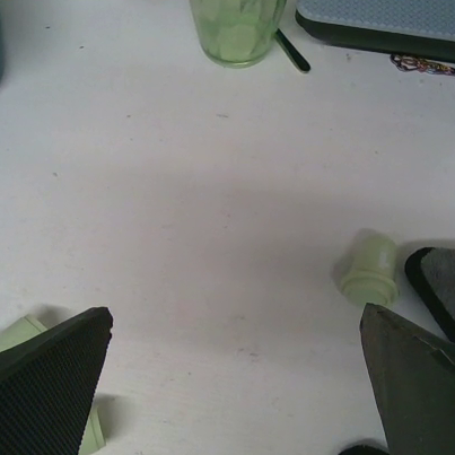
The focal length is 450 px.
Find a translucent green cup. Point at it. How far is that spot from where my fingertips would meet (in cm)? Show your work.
Where the fingertips would meet: at (218, 319), depth: about 14.9 cm
Translucent green cup: at (236, 23), depth: about 31.8 cm
Forward = object depth - fingertip depth = 31.8 - 14.9 = 16.9 cm
Right of the fingertips: about 0.6 cm
Down from the fingertips: about -19.3 cm
Total distance = sqrt(forward^2 + right^2 + down^2) = sqrt(16.9^2 + 0.6^2 + (-19.3)^2) = 25.7 cm
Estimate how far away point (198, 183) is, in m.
0.33
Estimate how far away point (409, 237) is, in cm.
31.6
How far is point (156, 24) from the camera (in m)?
0.38
